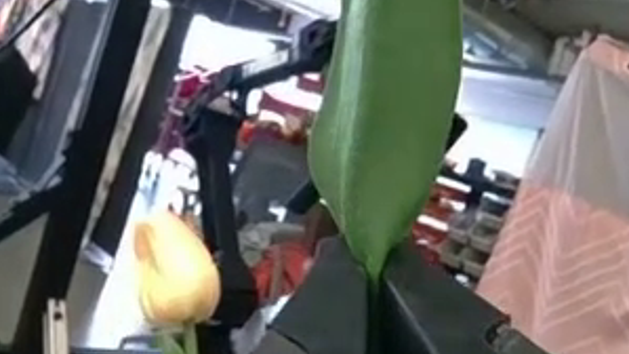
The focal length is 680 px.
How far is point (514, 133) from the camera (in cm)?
540.7
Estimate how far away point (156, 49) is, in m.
4.38
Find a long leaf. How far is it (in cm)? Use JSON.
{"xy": [381, 133], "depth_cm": 10.0}
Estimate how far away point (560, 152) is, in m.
2.12
